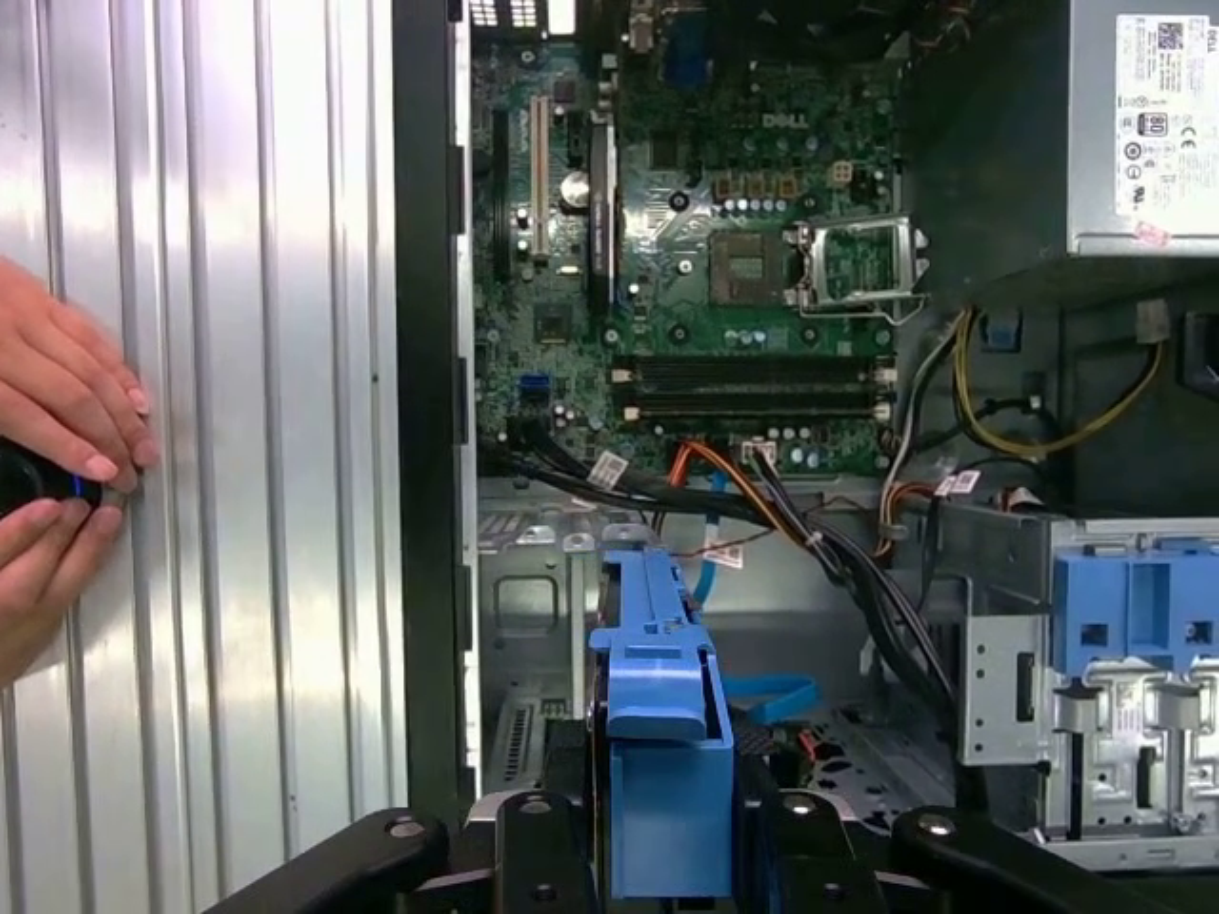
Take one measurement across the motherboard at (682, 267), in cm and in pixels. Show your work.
Physical span ≈ 20.4 cm
Opposite edges: (678, 441), (687, 79)
Span in the image = √((687 − 678)² + (441 − 79)²) = 362 px
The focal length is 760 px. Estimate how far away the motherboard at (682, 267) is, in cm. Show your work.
Distance = focal length × physical span ÷ span in the image = 760 × 20.4 ÷ 362 = 42.8 cm
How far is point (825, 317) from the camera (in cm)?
42.7
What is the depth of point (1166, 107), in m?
0.296
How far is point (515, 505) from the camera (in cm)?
43.4
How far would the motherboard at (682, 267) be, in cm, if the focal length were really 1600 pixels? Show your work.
Distance = focal length × physical span ÷ span in the image = 1600 × 20.4 ÷ 362 = 90.2 cm
